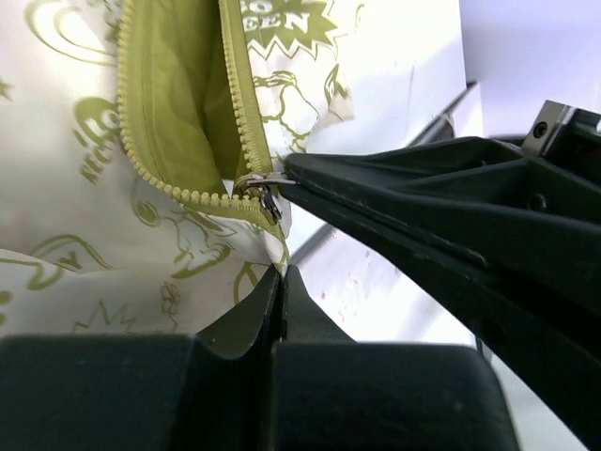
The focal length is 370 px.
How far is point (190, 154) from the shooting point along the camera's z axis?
163 mm

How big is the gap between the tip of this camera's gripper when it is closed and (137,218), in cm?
7.6

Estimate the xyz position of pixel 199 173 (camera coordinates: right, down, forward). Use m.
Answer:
(-0.044, -0.024, 0.162)

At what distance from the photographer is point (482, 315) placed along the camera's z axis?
0.338 feet

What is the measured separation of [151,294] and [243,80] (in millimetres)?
106

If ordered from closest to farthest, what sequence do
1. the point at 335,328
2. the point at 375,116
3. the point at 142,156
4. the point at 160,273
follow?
the point at 335,328 < the point at 142,156 < the point at 160,273 < the point at 375,116

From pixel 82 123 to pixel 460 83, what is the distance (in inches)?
23.74

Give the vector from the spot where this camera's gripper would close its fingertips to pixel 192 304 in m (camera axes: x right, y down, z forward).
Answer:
(-0.050, 0.022, 0.041)

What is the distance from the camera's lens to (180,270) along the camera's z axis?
7.32 inches

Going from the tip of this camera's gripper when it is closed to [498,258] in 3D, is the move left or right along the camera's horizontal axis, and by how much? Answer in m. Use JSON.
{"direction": "right", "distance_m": 0.059}

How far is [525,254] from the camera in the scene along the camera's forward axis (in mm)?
93

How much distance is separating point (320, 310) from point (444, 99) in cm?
53.2

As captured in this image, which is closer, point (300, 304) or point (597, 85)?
point (300, 304)

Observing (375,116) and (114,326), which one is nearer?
(114,326)

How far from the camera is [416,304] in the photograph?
1.647 feet

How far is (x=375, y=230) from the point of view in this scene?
0.374ft

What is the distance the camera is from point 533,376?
0.315ft

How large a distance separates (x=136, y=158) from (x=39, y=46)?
5.1 centimetres

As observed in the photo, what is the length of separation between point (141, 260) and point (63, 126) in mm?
65

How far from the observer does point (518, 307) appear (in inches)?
3.77

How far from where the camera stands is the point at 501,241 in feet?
0.313

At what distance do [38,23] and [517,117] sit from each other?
702mm

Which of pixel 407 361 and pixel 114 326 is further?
pixel 114 326

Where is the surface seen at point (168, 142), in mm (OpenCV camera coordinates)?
(-57, -37, 159)

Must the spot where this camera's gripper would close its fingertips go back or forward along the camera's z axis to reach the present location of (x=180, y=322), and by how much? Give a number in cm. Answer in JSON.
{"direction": "forward", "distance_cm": 3.7}

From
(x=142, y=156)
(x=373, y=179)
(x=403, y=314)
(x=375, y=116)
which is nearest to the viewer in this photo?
(x=373, y=179)

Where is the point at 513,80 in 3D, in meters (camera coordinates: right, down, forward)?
(0.359, -0.247, 0.608)
